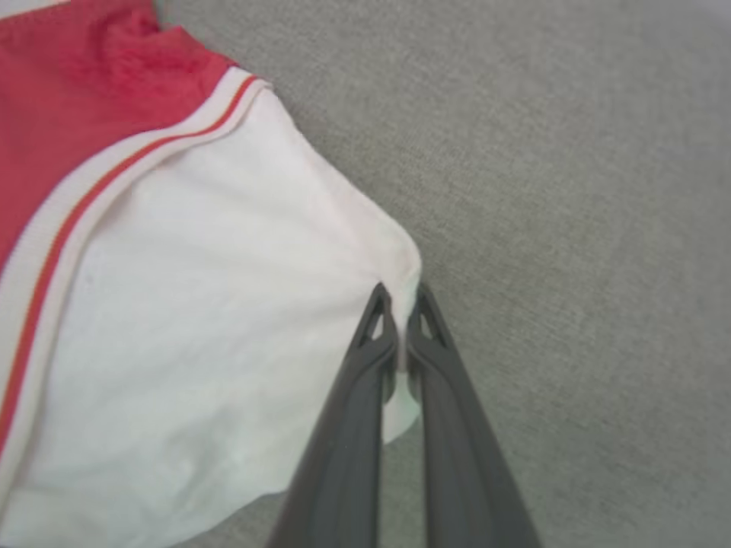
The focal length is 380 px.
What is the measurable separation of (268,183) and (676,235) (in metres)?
0.174

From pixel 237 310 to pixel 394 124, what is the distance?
9.3 centimetres

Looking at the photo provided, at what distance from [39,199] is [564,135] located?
0.205 m

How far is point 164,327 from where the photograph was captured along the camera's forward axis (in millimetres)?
134

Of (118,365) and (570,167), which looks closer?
(118,365)

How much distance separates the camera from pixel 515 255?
0.474 ft

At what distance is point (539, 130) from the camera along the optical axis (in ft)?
0.501

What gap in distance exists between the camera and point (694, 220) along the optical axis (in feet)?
0.501

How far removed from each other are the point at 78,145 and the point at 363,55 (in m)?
0.112

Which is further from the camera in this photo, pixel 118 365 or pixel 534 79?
pixel 534 79

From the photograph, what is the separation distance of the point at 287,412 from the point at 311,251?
0.058 meters

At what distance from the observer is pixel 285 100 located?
14.7 centimetres

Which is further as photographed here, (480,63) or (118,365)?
(480,63)

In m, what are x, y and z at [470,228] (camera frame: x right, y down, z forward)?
(0.042, -0.018, 0.144)

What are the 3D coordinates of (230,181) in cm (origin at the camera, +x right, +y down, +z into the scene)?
(-4.8, -3.4, 13.8)

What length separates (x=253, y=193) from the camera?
13.7 cm

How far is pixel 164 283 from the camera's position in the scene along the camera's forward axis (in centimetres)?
13.4

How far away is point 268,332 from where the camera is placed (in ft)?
0.446

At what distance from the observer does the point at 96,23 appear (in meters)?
0.144

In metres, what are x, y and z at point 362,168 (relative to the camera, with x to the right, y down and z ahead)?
(-0.001, -0.041, 0.144)

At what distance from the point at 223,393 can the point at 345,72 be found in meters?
0.132
